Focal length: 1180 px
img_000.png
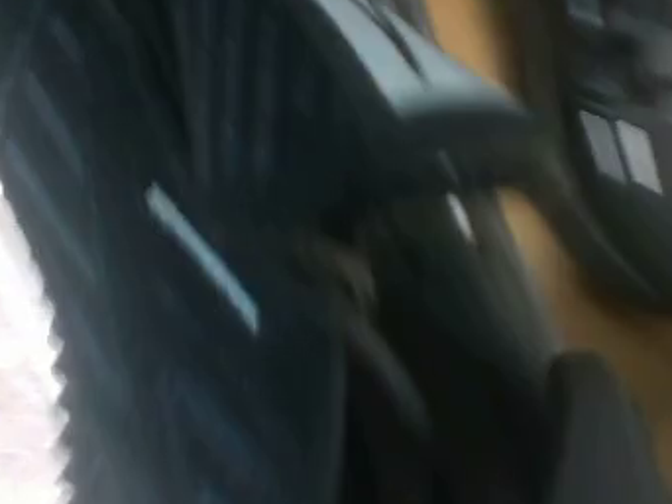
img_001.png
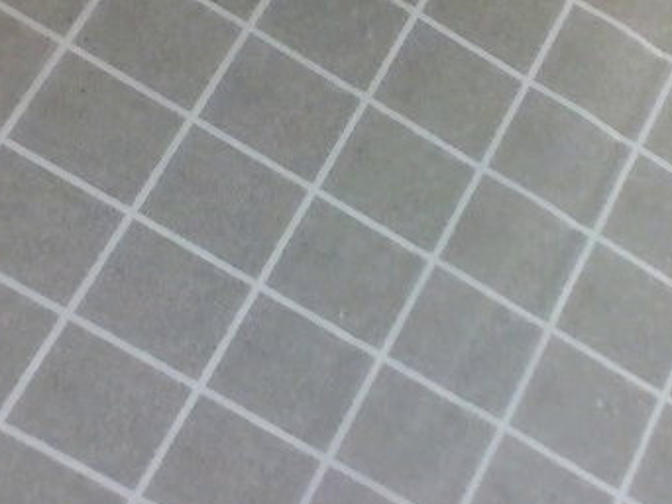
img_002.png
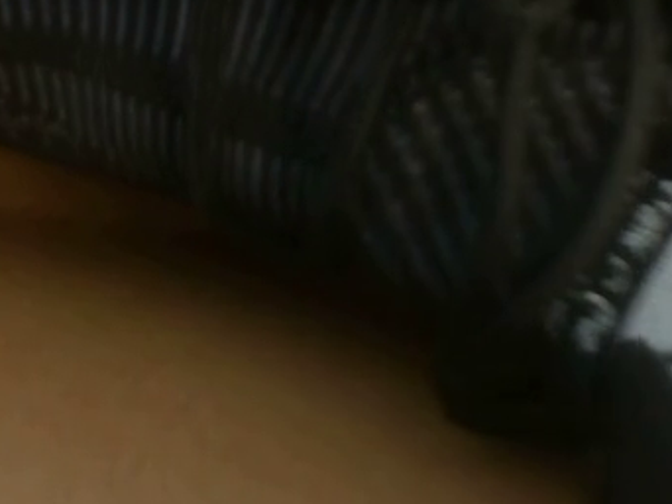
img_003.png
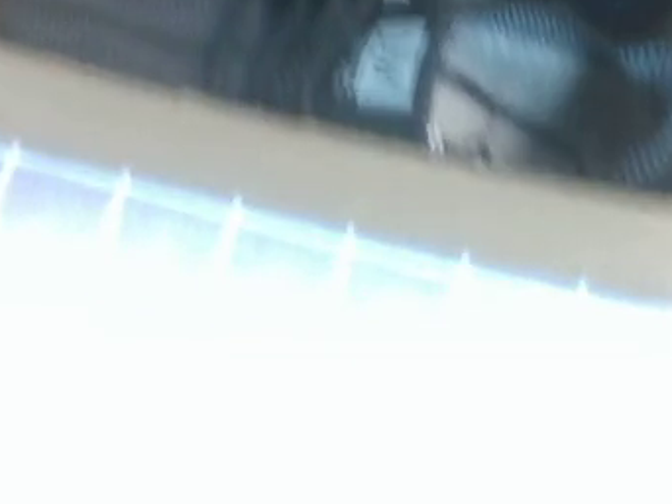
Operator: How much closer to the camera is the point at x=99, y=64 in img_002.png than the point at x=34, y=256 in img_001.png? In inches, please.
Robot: 8.7 in
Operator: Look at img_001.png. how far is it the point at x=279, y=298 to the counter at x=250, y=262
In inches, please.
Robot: around 0.6 in
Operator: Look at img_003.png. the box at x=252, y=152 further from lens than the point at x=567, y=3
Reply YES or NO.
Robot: NO
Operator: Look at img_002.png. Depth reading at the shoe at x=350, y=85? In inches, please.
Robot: around 5.6 in
